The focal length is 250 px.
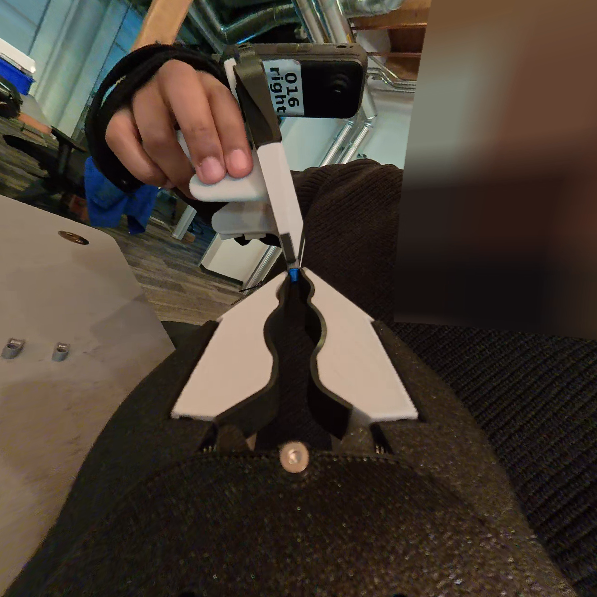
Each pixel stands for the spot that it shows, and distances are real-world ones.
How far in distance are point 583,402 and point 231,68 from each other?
11.91 inches

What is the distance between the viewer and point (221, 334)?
0.293 ft

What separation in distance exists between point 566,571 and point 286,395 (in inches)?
7.50

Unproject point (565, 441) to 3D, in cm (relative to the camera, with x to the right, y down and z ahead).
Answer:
(16.2, 8.7, 15.2)

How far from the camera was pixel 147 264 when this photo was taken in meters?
2.294

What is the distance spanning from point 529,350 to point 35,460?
1.015 ft

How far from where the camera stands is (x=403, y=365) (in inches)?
3.06

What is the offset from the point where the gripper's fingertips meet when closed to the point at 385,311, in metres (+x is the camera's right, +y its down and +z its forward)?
(0.082, 0.026, 0.082)

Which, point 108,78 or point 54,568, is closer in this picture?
point 54,568

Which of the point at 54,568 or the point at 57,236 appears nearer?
the point at 54,568

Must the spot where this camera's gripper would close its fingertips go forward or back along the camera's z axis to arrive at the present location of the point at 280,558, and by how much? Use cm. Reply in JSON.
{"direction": "back", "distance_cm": 11.3}

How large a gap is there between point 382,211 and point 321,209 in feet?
0.251

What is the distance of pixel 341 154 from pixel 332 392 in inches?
133.33

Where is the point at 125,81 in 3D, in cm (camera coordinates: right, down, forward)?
(-10.4, -13.0, 15.0)

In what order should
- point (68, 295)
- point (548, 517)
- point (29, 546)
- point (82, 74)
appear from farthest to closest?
1. point (82, 74)
2. point (68, 295)
3. point (548, 517)
4. point (29, 546)

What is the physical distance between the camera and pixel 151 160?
0.544 feet

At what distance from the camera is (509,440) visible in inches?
6.37

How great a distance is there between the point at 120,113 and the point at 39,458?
203mm

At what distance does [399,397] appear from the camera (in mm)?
69

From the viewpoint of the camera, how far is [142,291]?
0.346 metres

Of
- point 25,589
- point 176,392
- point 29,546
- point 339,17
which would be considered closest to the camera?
point 25,589

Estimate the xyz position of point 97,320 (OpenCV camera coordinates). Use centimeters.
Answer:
(-19.9, 2.2, 24.8)

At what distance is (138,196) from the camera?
170.4 centimetres

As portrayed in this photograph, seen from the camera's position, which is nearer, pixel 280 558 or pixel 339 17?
pixel 280 558

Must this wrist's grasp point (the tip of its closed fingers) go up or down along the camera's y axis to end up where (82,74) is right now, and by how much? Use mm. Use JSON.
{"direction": "up", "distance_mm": 3932}

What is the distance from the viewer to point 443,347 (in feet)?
0.662

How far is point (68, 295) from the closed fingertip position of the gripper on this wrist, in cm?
25.5
